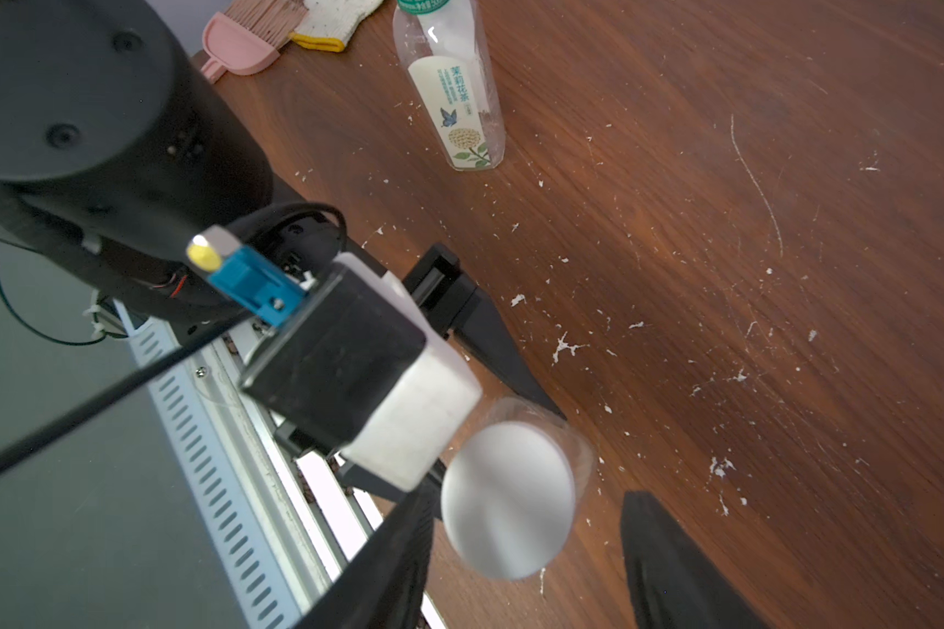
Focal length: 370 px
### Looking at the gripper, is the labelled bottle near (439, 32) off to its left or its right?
Left

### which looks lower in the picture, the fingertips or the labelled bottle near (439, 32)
The fingertips

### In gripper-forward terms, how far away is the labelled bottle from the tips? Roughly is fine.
0.24 metres

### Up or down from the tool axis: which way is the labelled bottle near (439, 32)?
Up

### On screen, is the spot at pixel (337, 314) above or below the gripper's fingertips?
Above

